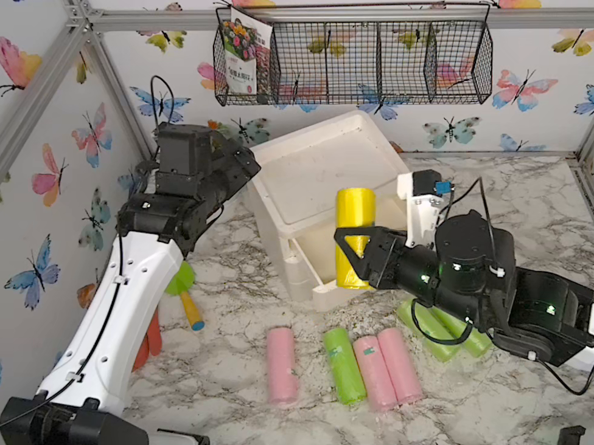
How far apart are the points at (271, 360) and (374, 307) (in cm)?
23.3
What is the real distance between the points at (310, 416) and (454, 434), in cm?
25.8
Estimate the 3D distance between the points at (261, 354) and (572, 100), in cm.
94.8
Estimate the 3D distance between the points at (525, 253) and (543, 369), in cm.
26.6
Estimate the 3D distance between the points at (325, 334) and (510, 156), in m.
0.71
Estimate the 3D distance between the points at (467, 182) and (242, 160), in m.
0.67
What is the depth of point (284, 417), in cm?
82.3
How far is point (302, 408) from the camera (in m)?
0.83
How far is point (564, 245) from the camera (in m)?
1.05
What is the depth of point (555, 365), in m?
0.45
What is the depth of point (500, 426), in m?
0.81
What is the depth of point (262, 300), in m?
0.97
